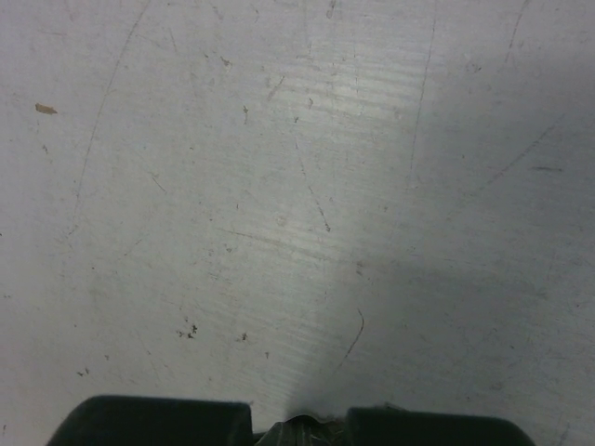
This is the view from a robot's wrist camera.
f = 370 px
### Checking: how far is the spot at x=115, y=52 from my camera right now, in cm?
11.8 centimetres

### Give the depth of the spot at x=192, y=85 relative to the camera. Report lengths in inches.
4.4 inches

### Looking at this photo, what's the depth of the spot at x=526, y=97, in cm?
8.3 centimetres

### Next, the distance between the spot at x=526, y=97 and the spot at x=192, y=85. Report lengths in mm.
91 millimetres

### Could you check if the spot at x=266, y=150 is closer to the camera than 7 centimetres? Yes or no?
No

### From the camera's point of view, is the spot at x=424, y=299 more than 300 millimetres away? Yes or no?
No

